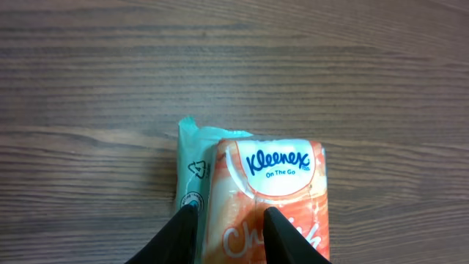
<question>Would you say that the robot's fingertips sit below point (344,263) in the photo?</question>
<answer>no</answer>
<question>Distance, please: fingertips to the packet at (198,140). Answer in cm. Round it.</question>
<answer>4 cm</answer>
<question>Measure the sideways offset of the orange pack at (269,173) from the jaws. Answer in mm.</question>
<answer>right: 16 mm</answer>
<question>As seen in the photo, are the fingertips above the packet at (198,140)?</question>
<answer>no</answer>
